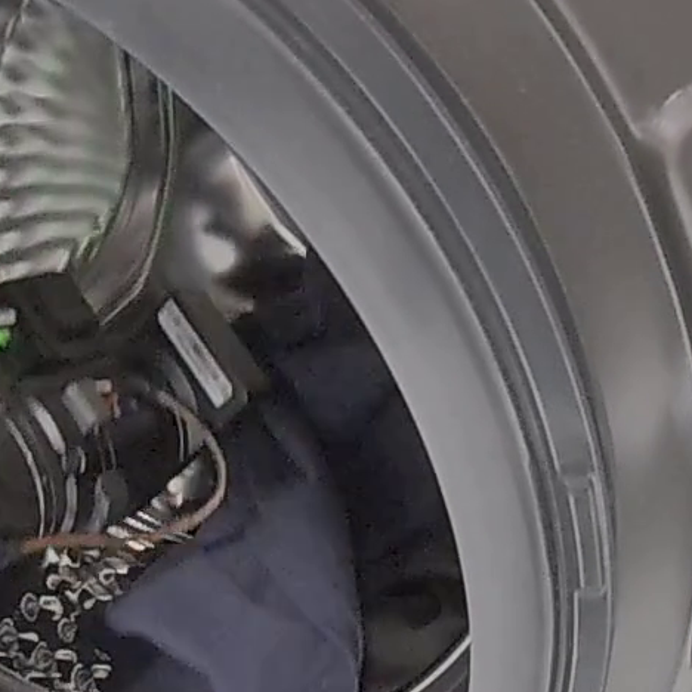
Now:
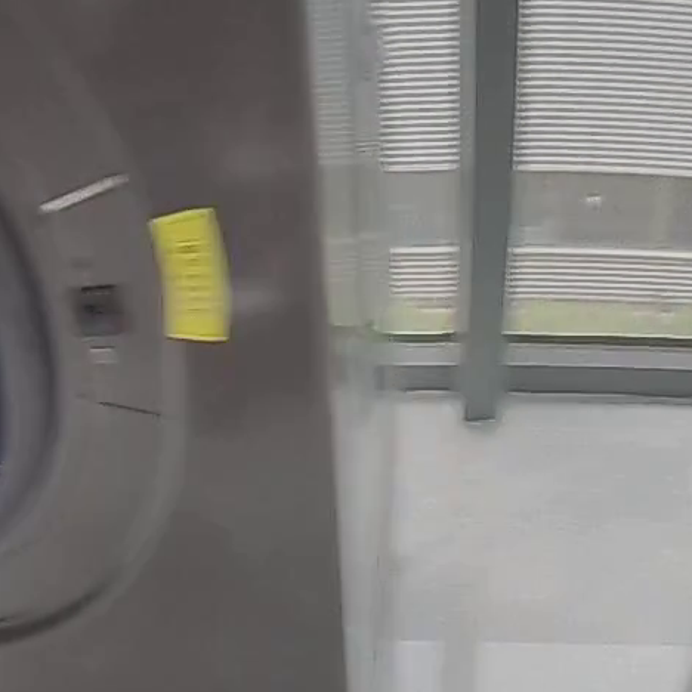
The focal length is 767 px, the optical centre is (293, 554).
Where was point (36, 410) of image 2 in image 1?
out of view
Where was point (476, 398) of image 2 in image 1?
out of view
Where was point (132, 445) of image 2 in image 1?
out of view
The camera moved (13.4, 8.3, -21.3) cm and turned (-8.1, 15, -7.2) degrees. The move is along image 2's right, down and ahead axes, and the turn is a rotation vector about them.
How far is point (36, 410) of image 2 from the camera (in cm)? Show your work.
Same point in image 1: out of view, so can't triangulate
Depth by eye ≈ 35.7 cm
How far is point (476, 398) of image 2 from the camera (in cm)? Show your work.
Same point in image 1: out of view, so can't triangulate
Depth by eye ≈ 103.1 cm
